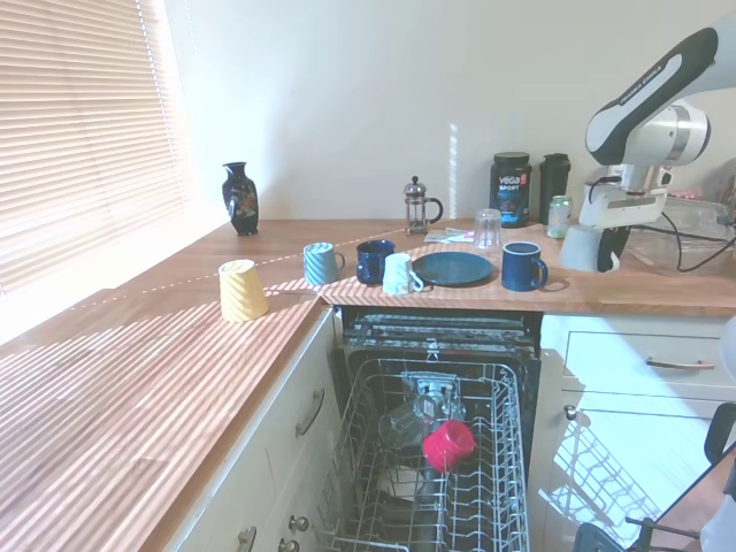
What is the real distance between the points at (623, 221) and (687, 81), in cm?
33.7
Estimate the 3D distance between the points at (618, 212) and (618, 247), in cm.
8.8
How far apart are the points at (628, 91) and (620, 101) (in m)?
0.019
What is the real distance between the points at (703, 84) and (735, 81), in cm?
3.3
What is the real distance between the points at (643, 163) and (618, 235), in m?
0.185
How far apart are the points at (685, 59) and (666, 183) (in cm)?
34.9
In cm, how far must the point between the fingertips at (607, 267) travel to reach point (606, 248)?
4.6
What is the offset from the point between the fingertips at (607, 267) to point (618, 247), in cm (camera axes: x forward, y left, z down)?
-2.4, -0.8, -3.9
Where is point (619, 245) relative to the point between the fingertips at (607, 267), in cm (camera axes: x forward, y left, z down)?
-2.7, -0.9, -4.4
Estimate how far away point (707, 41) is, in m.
0.565
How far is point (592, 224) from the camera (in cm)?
85.3
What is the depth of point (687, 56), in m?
0.584
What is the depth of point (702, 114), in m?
0.723
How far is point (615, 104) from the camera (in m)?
0.715
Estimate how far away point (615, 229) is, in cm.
89.5
